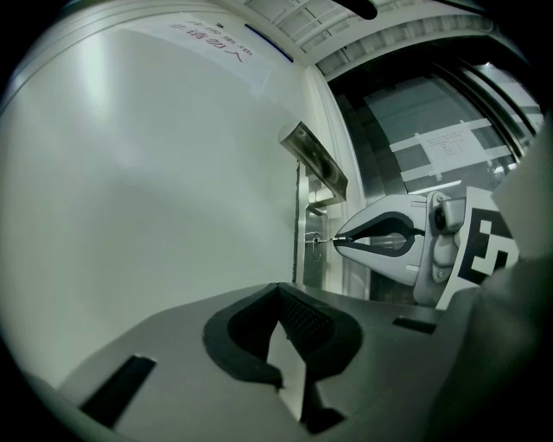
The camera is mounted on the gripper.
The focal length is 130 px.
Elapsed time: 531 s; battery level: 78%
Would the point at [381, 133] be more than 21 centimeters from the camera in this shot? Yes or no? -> yes
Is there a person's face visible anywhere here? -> No, there isn't a face in view.
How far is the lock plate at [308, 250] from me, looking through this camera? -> Measured from the camera, the lock plate at [308, 250] is 16.7 centimeters away.
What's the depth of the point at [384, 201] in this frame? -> From where the picture was taken, the point at [384, 201] is about 12.7 centimeters away.
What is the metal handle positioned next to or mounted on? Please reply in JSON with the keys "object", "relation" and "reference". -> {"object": "metal handle", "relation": "on", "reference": "metal plate at the edge of the pale panel"}
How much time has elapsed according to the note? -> The elapsed time is 531 s.
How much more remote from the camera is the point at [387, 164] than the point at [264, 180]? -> The depth gap between the point at [264, 180] and the farther point at [387, 164] is 33.4 centimeters.
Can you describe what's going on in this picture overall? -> A wide, fisheye view shows a pale door or panel with a metal handle and lock plate along its edge. A grey gripper with black-lined jaws reaches in from the right toward the lock plate, while another similar gripper fills the bottom of the view. Dark glass with a taped-up sheet of paper is visible on the right.
